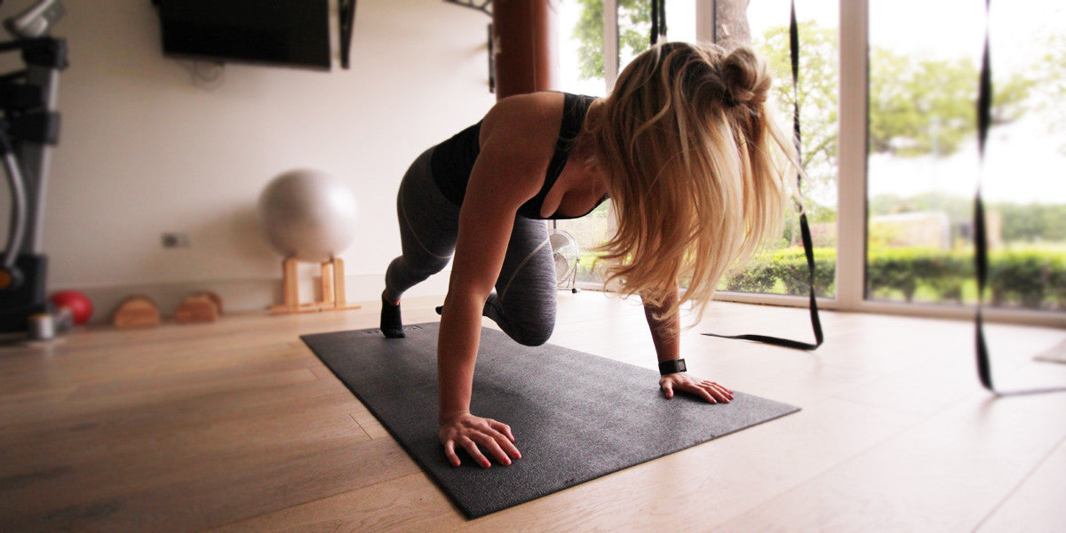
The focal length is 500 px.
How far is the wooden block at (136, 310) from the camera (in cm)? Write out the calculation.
Endpoints: (111, 315), (161, 315)
Actual size ≈ 23.2 cm
Apparent size = 161 - 111 = 50 px
Distance from the camera = focal length * actual size / apparent size = 500 * 23.2 / 50 = 232.0 cm
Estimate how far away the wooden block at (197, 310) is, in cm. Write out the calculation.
Endpoints: (174, 313), (220, 309)
Actual size ≈ 23.3 cm
Apparent size = sqrt((220 - 174)^2 + (313 - 309)^2) = 46 px
Distance from the camera = focal length * actual size / apparent size = 500 * 23.3 / 46 = 253.3 cm
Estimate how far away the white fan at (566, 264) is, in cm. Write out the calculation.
Endpoints: (561, 229), (572, 293)
Actual size ≈ 37.7 cm
Apparent size = sqrt((572 - 561)^2 + (293 - 229)^2) = 65 px
Distance from the camera = focal length * actual size / apparent size = 500 * 37.7 / 65 = 290.0 cm
